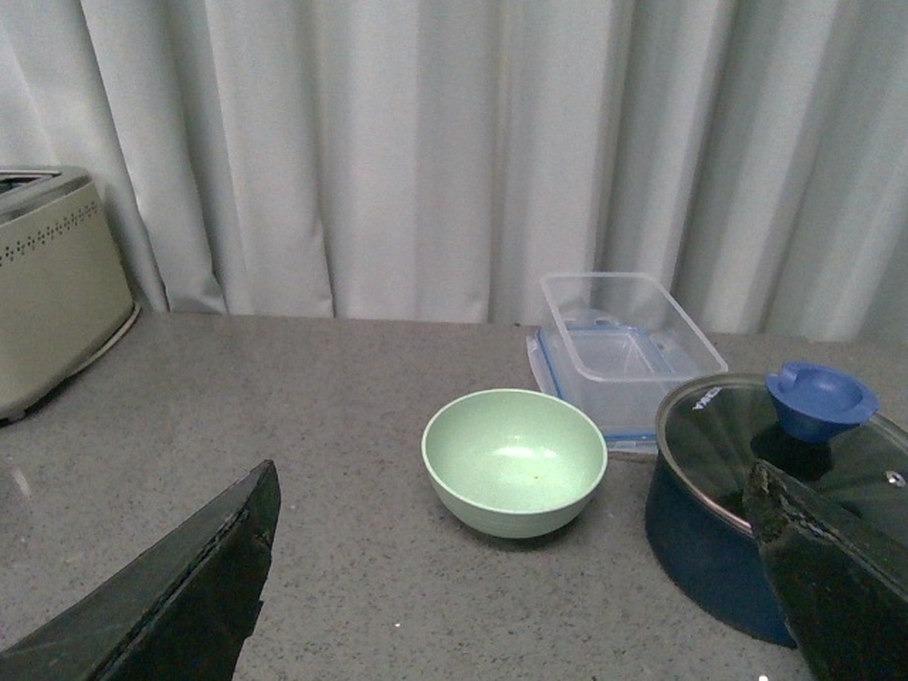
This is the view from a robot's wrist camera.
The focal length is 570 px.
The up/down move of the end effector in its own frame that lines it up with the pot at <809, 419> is 125mm down.
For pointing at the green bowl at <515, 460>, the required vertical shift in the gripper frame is down.
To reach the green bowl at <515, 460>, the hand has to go right.
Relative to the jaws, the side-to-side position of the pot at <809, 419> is 193mm to the right.
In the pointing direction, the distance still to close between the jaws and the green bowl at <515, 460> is 287mm.
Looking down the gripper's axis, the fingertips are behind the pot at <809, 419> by 180mm.
